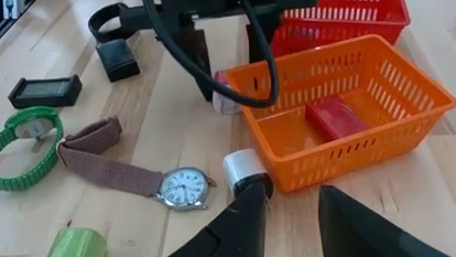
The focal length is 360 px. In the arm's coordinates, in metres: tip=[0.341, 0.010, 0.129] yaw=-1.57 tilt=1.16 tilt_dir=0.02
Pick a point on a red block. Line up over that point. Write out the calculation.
Red block: pixel (329, 114)
Where the gripper would land: below the picture
Offset right in the picture ~ 0.049 m
Offset up in the picture ~ 0.184 m
Picture right, in the arm's axes = (cos(yaw), sin(yaw)) = (cos(-1.57), sin(-1.57)) = (0.001, -1.000)
Picture up, in the arm's axes = (-sin(yaw), cos(yaw)) = (1.000, 0.001)
Move = offset right * picture right + offset up * picture up = 0.049 * (0.001, -1.000) + 0.184 * (1.000, 0.001) = (0.184, -0.049) m
Target = tip + move = (0.341, 0.010) + (0.184, -0.049) = (0.525, -0.039) m
Length of the move = sqrt(0.184**2 + (-0.049)**2) = 0.190 m
Lined up already (within 0.02 m)? 0.190 >= 0.02, so no
